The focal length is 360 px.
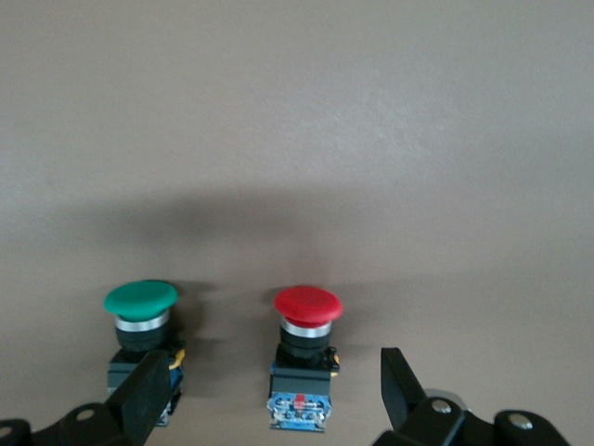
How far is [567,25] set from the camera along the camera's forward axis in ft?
0.67

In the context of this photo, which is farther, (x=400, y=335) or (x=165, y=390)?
(x=400, y=335)

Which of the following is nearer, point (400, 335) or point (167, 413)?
point (167, 413)

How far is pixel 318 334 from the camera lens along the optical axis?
20.2cm

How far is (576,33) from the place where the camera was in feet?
0.67

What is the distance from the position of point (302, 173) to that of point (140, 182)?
0.10 metres

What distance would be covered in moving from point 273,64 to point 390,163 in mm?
89

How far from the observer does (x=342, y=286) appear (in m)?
0.23

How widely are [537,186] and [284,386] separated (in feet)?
0.63

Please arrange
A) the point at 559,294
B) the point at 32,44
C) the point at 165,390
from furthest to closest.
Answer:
the point at 559,294 → the point at 32,44 → the point at 165,390

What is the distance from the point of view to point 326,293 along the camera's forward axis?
21.8 cm

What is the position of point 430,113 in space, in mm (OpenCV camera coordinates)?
(77, -65, 209)

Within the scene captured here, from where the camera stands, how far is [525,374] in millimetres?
234

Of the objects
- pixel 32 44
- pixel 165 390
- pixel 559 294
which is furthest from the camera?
pixel 559 294

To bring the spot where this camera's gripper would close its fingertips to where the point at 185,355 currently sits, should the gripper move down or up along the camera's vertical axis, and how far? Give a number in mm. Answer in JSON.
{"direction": "down", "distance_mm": 25}

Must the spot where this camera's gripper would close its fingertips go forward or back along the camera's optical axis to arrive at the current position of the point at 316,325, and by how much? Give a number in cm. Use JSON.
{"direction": "forward", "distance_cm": 3.7}

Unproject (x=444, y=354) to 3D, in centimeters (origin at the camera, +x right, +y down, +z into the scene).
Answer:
(9.4, 8.4, 23.1)

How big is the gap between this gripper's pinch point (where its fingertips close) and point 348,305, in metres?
0.08

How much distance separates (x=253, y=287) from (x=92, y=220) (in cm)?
10.6

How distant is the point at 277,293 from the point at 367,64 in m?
0.15

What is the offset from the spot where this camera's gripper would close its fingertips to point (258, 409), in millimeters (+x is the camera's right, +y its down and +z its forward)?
(-16, 62, 72)

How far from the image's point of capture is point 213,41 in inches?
7.96

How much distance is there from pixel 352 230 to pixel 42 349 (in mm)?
211

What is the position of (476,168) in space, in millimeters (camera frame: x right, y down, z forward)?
(106, -33, 214)

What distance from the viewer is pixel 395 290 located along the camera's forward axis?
0.738ft

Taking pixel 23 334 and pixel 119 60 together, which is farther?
pixel 23 334

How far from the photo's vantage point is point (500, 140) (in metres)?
0.21
